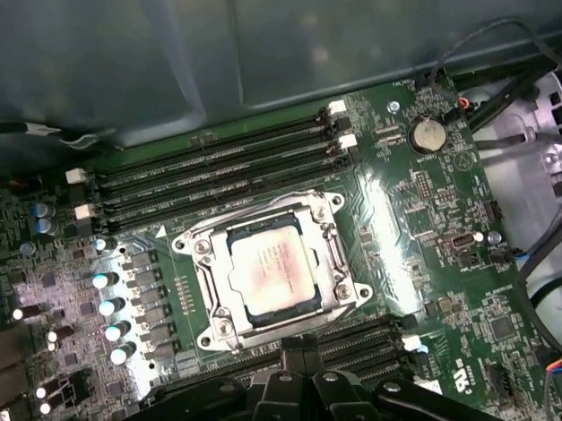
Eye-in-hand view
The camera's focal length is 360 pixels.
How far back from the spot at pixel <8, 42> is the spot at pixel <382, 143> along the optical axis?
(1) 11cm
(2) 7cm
(1) 11cm
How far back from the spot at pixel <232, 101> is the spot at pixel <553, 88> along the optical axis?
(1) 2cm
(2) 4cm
(2) 4cm
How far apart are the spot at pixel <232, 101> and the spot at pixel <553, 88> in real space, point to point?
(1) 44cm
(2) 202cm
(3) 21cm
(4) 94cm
(3) 21cm
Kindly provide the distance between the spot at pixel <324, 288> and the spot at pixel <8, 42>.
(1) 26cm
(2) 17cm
(2) 17cm
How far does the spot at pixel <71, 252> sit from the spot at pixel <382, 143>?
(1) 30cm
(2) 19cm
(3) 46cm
(2) 19cm
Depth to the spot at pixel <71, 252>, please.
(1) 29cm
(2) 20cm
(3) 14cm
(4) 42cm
(2) 20cm
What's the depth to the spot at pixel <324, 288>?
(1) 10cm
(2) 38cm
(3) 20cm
(3) 20cm
